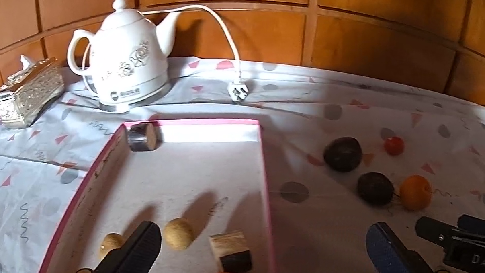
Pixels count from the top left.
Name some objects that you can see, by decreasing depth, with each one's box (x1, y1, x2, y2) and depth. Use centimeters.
1. white power plug: [141, 4, 249, 103], 40.7 cm
2. red cherry tomato: [384, 136, 405, 156], 31.9 cm

